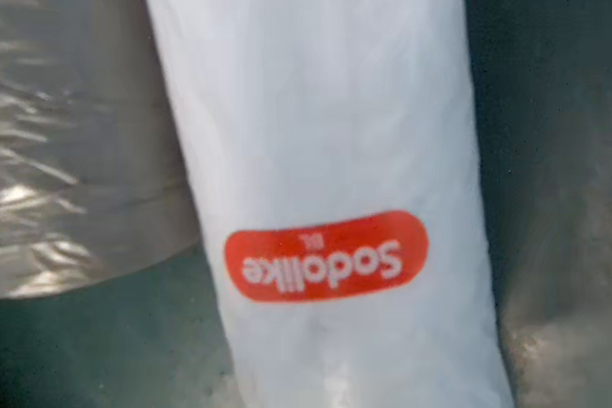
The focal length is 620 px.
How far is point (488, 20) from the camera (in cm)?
10.7
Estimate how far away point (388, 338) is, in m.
0.080
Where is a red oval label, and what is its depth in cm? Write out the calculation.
Position in the image: (337, 261)
Edges: (229, 272), (428, 246)
Span in the image = √((428 − 229)² + (272 − 246)²) = 201 px
Real span ≈ 2.7 cm
Depth = focal length × real span ÷ span in the image = 620 × 2.7 ÷ 201 = 8.3 cm
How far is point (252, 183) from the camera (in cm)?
7.7
